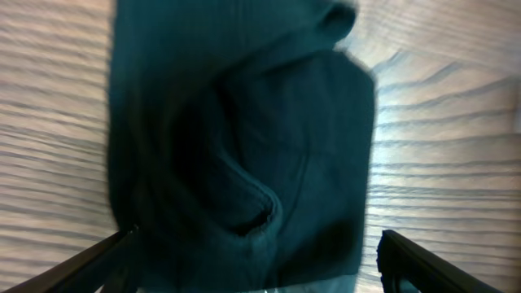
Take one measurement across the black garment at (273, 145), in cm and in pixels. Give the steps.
Real size ≈ 13.3 cm
Opposite edges: (109, 145), (369, 145)
Size in pixels = 369 - 109 = 260 px
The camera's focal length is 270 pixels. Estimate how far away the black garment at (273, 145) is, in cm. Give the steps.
Depth = focal length × real size / size in pixels = 270 × 13.3 / 260 = 13.8 cm
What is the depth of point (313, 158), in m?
0.132
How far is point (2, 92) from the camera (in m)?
0.128
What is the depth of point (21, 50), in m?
0.129
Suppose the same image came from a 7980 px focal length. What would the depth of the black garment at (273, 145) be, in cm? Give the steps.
Depth = focal length × real size / size in pixels = 7980 × 13.3 / 260 = 408.2 cm
